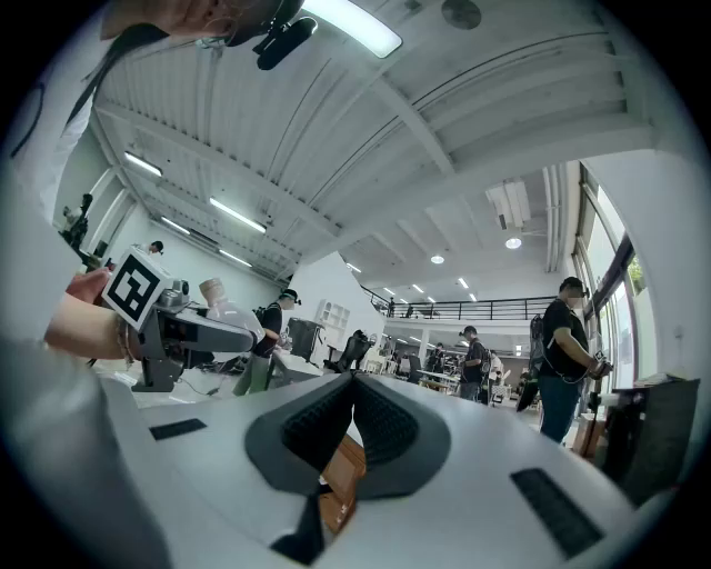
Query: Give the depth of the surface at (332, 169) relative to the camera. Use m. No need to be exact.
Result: About 1.71 m.
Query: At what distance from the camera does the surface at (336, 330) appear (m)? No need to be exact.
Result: It's roughly 4.94 m from the lens.
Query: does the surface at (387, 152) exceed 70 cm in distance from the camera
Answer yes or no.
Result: yes
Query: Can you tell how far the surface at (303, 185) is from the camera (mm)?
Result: I'd estimate 2026 mm.
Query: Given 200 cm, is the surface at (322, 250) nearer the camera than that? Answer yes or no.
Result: no
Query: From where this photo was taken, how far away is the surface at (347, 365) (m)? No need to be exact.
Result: The surface at (347, 365) sits about 2.61 m away.
